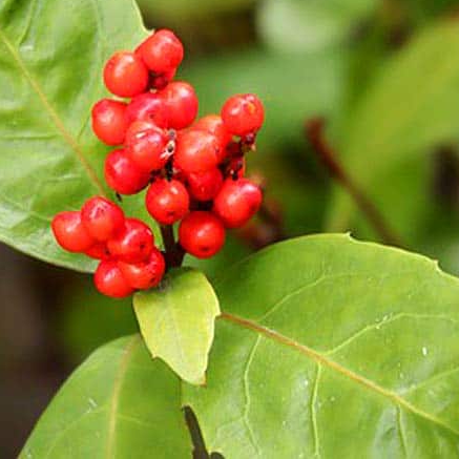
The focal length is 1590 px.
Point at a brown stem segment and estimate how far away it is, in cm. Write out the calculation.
Position in the image: (347, 181)
Opposite edges: (306, 123), (394, 245)
Span in the image = sqrt((394 - 306)^2 + (245 - 123)^2) = 150 px
True span ≈ 2.7 cm
Depth = focal length * true span / span in the image = 1590 * 2.7 / 150 = 28.6 cm
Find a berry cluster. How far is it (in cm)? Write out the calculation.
Position in the image: (165, 168)
Opposite edges: (127, 294), (180, 42)
Span in the image = sqrt((180 - 127)^2 + (294 - 42)^2) = 258 px
True span ≈ 3.6 cm
Depth = focal length * true span / span in the image = 1590 * 3.6 / 258 = 22.2 cm
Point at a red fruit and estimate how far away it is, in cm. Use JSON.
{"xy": [148, 146], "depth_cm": 21.9}
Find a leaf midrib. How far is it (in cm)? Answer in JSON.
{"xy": [337, 368], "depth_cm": 22.0}
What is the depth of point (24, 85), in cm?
23.3
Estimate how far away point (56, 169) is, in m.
0.23
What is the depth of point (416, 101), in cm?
36.0
